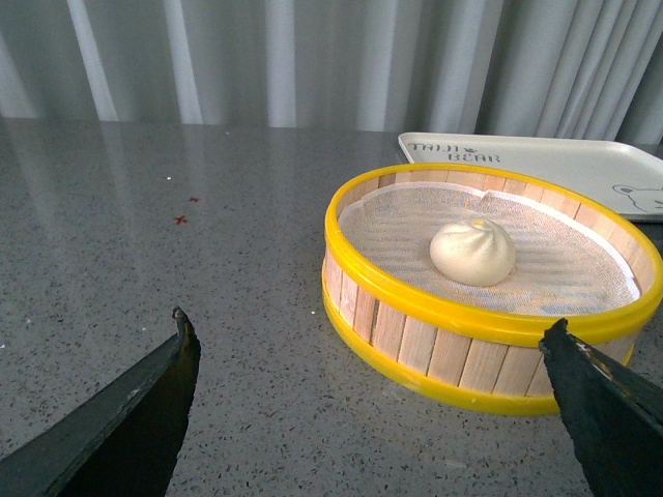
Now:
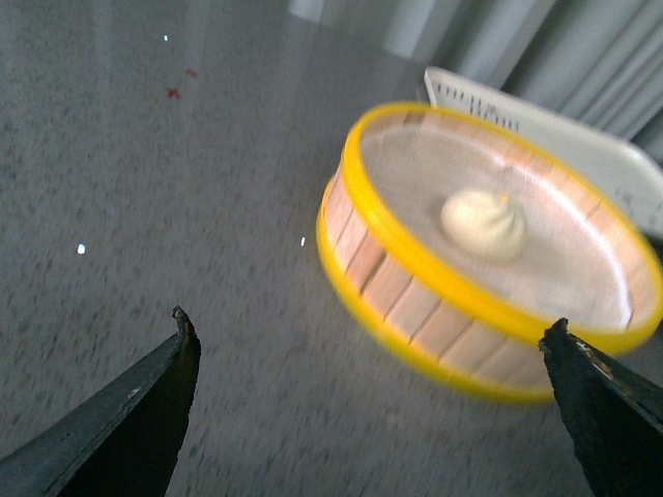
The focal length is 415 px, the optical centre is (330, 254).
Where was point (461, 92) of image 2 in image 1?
[436, 145]
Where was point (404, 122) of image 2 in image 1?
[378, 186]
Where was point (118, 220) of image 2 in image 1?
[149, 335]
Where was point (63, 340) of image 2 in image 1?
hidden
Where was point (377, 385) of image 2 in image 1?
[406, 426]
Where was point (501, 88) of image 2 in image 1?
[474, 131]
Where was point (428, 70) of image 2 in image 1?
[401, 136]
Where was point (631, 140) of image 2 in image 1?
[614, 139]
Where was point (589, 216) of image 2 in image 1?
[576, 217]
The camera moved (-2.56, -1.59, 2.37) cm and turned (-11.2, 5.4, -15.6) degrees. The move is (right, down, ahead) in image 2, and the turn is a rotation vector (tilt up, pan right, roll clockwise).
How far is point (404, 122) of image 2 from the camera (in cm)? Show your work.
Match in image 1: (378, 186)
Lens distortion: small
Without the rotation = (378, 186) rotated by (11.2, -5.4, 15.6) degrees = (369, 112)
Disparity in x = 369 - 404 = -35 px
Pixels from centre = 369 - 330 = 39 px
Depth = (focal length × move right - pixels from centre × move ahead) / disparity = (415 × (-2.56) - 39 × 2.37) / (-35) = (-1062.4 - 92.43) / (-35) = -1154.83 / (-35) = 33.0 cm
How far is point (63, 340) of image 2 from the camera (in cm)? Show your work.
Match in image 1: hidden, so can't triangulate
Depth by eye ≈ 18.3 cm
